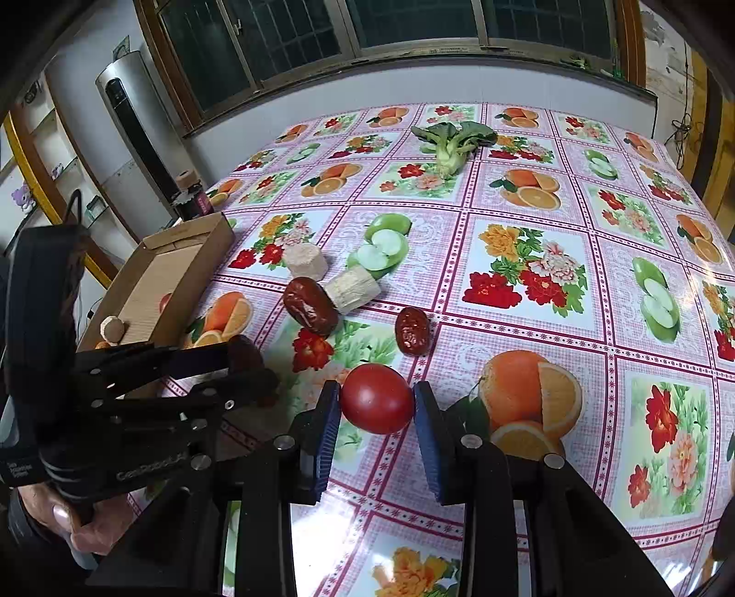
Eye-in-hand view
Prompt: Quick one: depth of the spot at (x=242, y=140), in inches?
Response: 56.0 in.

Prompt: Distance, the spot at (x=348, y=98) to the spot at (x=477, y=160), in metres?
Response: 1.167 m.

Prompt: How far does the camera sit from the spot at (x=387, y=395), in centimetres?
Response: 10.8 cm.

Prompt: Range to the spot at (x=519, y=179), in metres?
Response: 0.259 m.

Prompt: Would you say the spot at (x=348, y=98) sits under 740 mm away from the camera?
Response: No.

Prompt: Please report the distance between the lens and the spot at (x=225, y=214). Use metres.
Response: 0.376 m.

